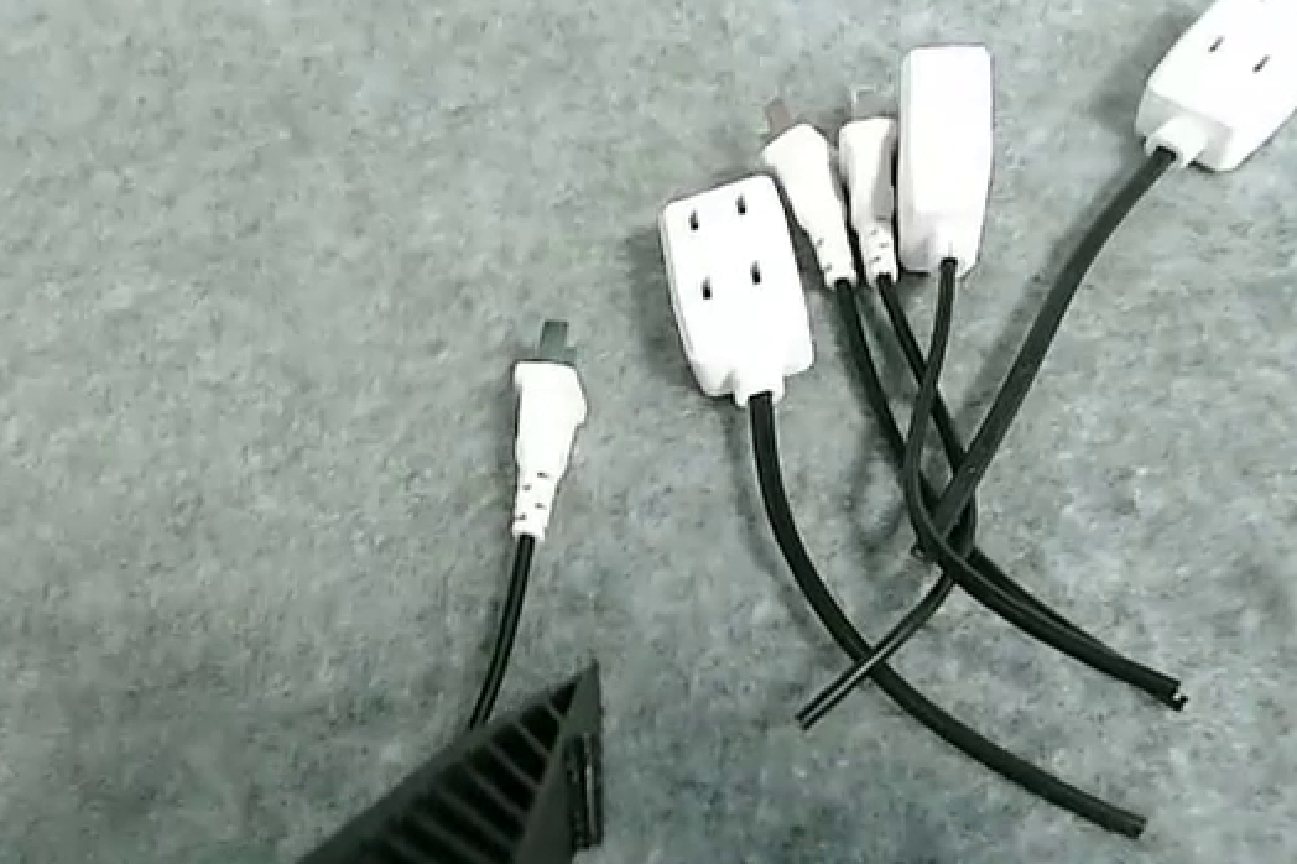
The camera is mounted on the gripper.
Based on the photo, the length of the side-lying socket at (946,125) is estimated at 5.1 centimeters.
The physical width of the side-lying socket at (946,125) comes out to 2.1 centimeters.
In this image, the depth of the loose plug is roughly 25.0 centimeters.
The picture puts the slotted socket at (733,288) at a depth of 25.5 centimeters.
